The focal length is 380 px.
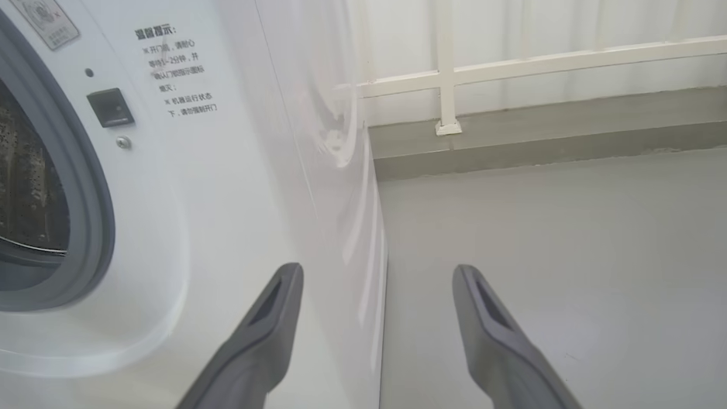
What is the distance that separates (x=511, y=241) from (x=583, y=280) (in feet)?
0.48

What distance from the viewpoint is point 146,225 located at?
0.914 feet

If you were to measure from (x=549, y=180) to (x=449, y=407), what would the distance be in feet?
1.98

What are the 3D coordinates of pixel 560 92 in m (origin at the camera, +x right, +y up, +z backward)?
(0.553, 0.314, -1.066)

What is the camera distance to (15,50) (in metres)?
0.21

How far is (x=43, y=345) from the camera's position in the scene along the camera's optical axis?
1.230ft

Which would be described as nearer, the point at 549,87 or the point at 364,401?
the point at 364,401

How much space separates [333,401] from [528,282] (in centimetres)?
42.8

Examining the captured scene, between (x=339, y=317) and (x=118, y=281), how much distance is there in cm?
18.9

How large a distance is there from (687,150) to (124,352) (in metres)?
1.15

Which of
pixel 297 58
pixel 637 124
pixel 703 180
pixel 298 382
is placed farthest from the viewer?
pixel 637 124

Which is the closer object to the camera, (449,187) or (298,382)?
(298,382)

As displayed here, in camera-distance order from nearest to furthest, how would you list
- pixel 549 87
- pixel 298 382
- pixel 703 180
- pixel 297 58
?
1. pixel 297 58
2. pixel 298 382
3. pixel 703 180
4. pixel 549 87

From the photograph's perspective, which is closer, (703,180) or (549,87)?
(703,180)

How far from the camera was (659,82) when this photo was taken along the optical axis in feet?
3.35

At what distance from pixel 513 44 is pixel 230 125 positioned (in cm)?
94.9

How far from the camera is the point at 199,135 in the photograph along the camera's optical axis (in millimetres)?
214

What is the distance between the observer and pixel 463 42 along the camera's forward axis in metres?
0.97

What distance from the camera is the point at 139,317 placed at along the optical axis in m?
0.34

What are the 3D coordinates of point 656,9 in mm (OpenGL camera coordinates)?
(694, 463, -882)

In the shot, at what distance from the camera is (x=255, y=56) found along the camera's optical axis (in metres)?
0.21

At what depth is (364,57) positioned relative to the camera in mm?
969

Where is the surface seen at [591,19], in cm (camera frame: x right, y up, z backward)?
(55.1, 44.7, -91.1)
